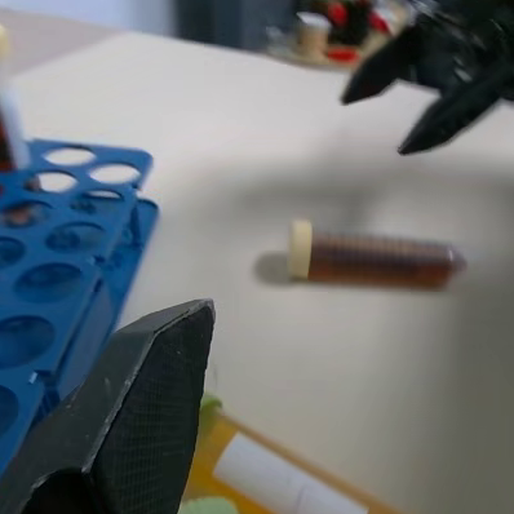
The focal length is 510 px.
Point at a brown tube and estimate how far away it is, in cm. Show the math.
Location: (323, 257)
Endpoints: (291, 248), (455, 274)
Apparent size = sqrt((455 - 291)^2 + (274 - 248)^2) = 166 px
Actual size: about 10.4 cm
Depth = focal length * actual size / apparent size = 510 * 10.4 / 166 = 32.0 cm
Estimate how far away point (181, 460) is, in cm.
8.0
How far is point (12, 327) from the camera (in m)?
0.205
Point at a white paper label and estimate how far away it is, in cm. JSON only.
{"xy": [248, 468], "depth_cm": 18.2}
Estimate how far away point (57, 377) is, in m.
0.192
